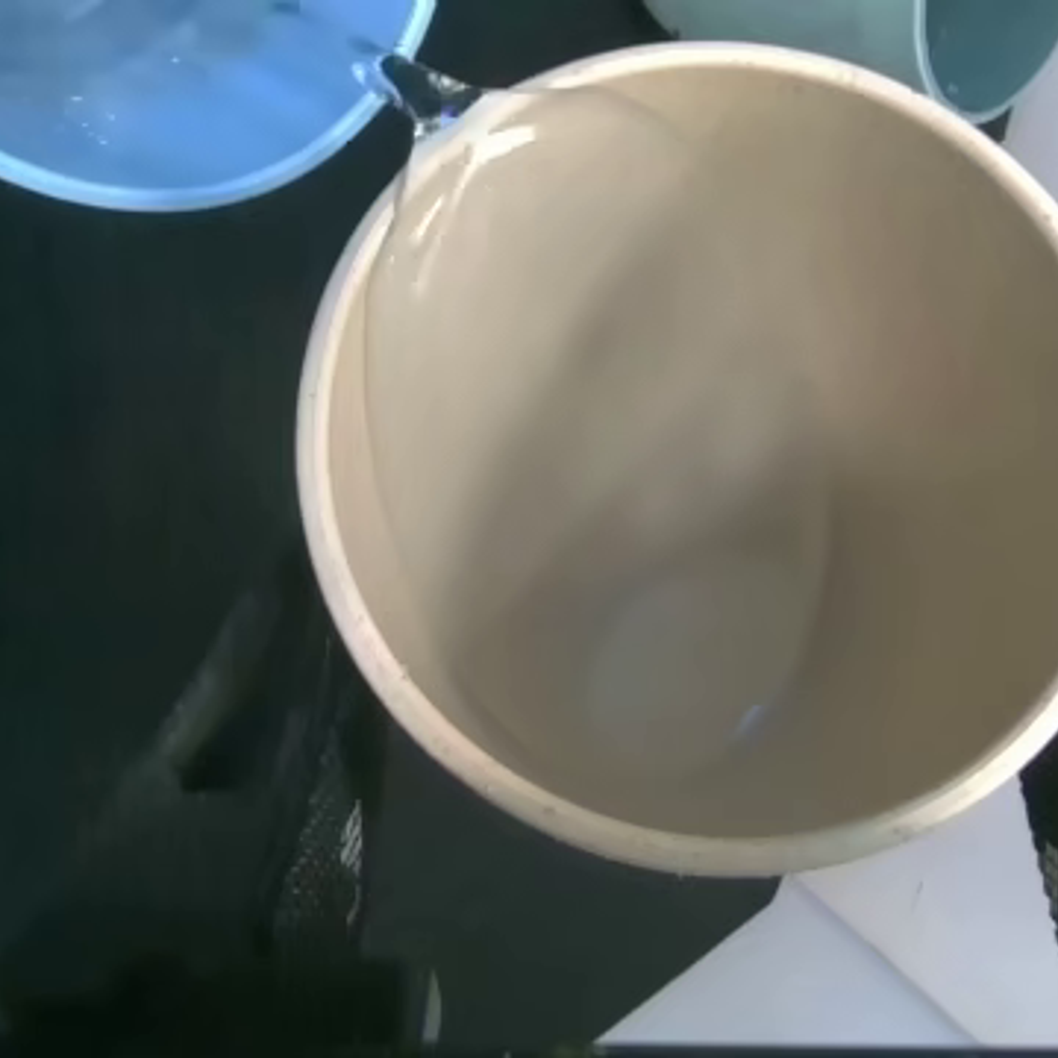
The beige cup is approximately 7.2 centimetres in width.
In this image, the depth of the beige cup is roughly 12.7 centimetres.
